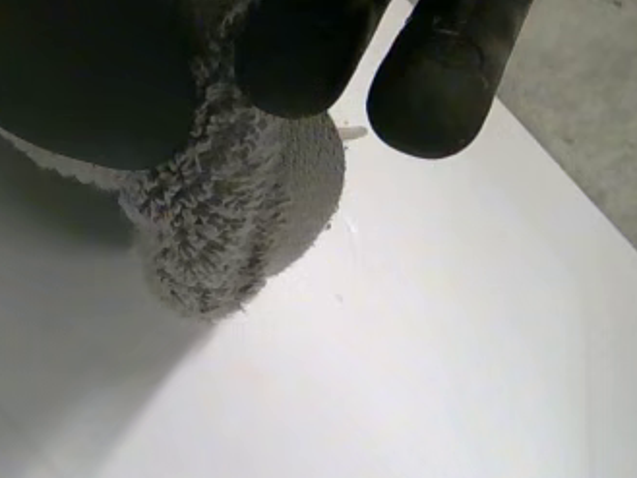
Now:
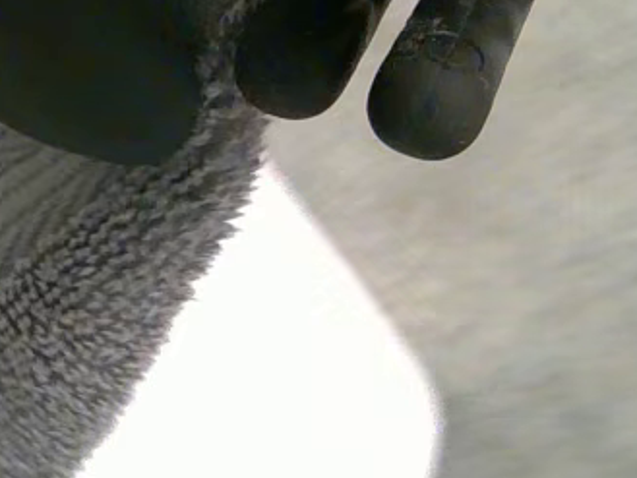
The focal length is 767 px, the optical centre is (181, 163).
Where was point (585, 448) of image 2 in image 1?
out of view
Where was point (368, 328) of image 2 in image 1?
[589, 216]
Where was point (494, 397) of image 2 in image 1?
out of view
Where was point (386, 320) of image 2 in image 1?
[600, 210]
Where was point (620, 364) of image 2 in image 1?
out of view
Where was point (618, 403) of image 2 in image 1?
out of view
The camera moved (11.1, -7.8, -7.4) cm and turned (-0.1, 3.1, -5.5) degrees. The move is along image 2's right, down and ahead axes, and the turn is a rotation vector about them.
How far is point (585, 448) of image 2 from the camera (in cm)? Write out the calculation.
Match in image 1: out of view, so can't triangulate
Estimated depth ≈ 66.5 cm
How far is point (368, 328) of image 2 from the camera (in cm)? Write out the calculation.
Match in image 1: (589, 216)
Lens distortion: small
With the camera's turn undone = (589, 216) rotated by (0.1, -3.1, 5.5) degrees = (531, 249)
Shift in x = 531 - 368 = 163 px
Pixels from centre = 531 - 181 = 350 px
Depth = (focal length * move right - pixels from centre * move ahead) / shift = (767 * 11.1 - 350 * (-7.4)) / 163 = (8513.7 - (-2590)) / 163 = 11103.7 / 163 = 68.1 cm
